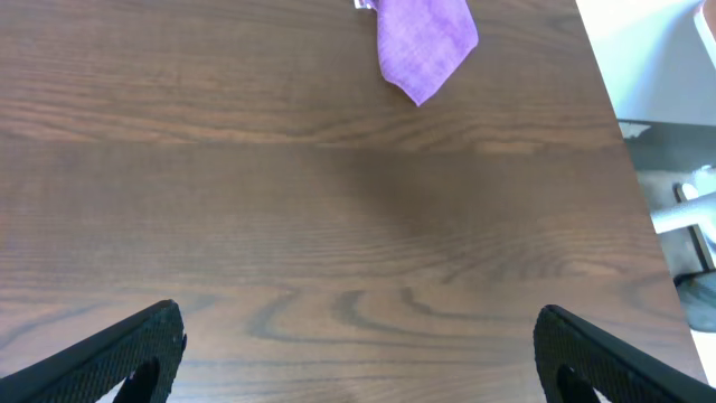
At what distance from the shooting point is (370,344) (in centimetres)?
39.7

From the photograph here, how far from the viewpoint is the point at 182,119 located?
437 mm

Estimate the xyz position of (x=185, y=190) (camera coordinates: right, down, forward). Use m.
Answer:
(-0.192, -0.010, 0.410)

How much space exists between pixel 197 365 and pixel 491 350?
32.3 cm

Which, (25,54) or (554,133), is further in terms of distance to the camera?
(554,133)

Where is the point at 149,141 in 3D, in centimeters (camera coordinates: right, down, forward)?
(-23.8, -6.7, 41.9)

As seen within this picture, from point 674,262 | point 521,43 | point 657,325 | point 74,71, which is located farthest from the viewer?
point 674,262

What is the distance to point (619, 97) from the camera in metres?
1.09

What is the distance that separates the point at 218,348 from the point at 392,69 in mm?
408

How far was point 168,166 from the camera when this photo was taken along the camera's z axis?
1.360 feet

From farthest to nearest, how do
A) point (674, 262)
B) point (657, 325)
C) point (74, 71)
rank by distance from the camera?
point (674, 262) → point (657, 325) → point (74, 71)

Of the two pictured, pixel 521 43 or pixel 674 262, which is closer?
pixel 521 43

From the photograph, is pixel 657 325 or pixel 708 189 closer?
pixel 657 325

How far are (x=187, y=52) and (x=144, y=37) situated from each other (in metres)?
0.06

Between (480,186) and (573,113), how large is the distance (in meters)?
0.23

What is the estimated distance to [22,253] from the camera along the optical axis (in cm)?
35.8

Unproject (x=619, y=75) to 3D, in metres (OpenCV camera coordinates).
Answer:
(0.728, -0.341, 0.989)

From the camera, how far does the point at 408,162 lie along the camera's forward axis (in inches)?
18.92

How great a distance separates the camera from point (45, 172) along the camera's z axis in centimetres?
38.6

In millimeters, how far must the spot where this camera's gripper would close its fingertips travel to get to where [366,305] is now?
326

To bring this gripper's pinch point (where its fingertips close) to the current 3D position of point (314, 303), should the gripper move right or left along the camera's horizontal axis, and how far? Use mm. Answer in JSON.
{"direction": "left", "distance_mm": 43}

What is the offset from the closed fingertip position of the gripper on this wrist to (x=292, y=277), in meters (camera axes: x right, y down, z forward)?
(-0.069, 0.051, 0.309)

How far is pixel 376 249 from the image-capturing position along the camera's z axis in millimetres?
434

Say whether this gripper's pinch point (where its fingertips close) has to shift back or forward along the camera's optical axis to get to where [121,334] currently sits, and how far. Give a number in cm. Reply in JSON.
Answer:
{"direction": "back", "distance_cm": 2.2}

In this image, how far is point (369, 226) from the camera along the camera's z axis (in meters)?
0.44

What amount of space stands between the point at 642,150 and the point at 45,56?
1.85m

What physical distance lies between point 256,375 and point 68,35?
0.46 metres
